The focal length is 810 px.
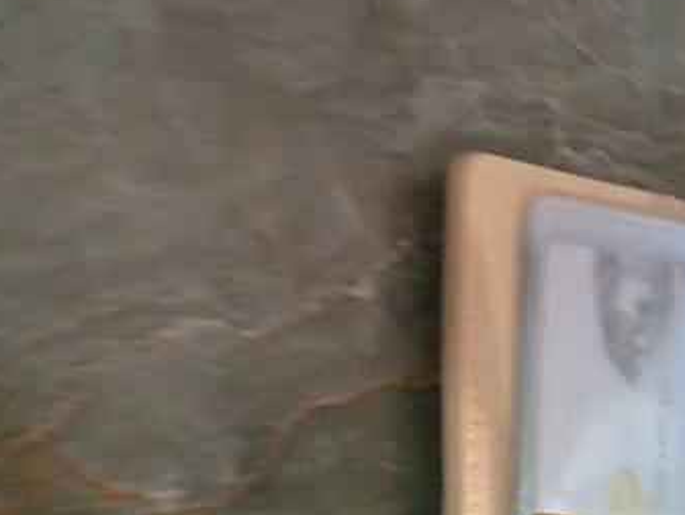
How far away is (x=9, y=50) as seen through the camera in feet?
0.305

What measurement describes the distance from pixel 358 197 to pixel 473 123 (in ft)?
0.086

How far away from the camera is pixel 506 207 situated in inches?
4.76

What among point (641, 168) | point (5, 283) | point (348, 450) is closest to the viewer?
point (5, 283)

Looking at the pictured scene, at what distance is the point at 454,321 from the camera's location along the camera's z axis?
117 mm

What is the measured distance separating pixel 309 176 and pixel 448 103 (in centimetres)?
2.9

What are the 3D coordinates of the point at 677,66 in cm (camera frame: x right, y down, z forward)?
(6.7, -3.8, 16.1)

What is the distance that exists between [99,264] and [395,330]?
0.045 meters

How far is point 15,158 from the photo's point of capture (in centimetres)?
9.3

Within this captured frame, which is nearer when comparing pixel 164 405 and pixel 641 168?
pixel 164 405

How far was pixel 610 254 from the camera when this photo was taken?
0.132 meters

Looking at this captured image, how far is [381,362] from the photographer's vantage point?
119 millimetres

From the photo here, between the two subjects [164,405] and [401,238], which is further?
[401,238]

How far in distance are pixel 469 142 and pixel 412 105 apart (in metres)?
0.012

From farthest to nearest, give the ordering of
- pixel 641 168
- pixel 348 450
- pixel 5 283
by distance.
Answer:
pixel 641 168, pixel 348 450, pixel 5 283

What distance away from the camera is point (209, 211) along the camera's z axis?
10.5cm

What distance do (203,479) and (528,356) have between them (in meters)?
0.051

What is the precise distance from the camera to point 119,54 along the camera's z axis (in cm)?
10.0

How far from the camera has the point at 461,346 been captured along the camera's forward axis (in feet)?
0.381

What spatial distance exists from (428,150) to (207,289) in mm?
43

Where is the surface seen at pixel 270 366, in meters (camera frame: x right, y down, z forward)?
(-0.010, 0.015, 0.109)

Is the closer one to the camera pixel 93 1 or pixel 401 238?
pixel 93 1

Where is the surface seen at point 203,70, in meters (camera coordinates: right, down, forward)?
(-0.018, -0.025, 0.106)
